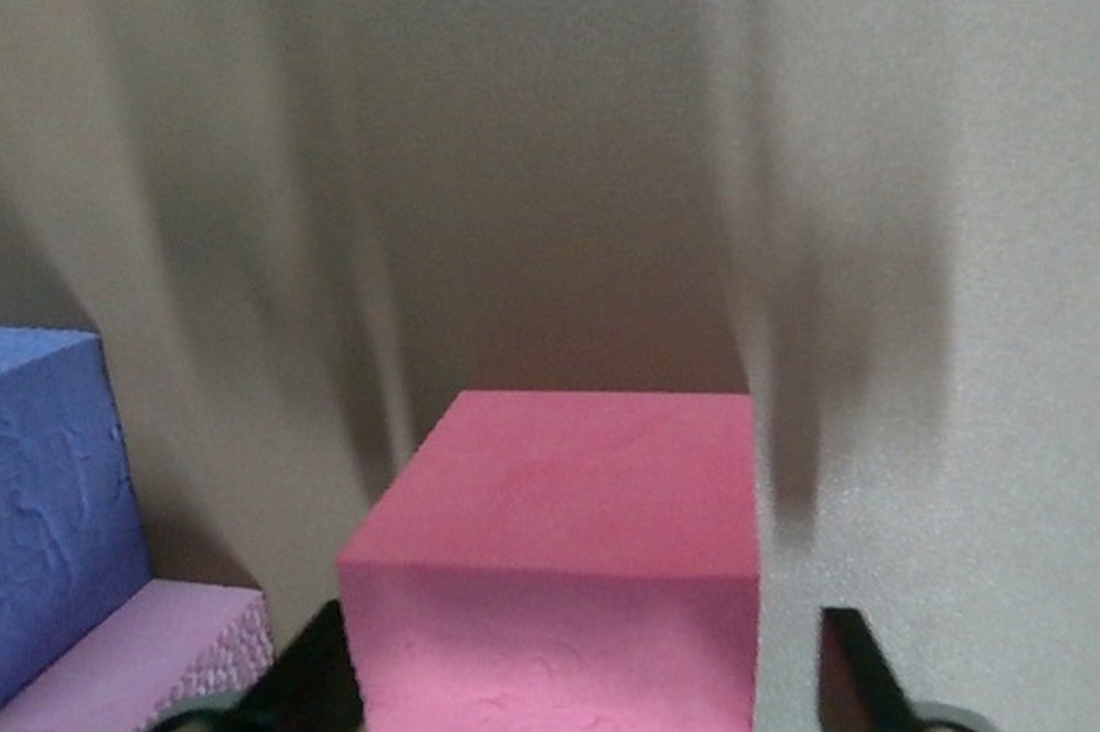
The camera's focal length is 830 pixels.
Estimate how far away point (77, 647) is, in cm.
17.1
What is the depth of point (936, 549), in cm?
16.9
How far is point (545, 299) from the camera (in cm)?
16.1
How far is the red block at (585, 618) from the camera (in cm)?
11.7
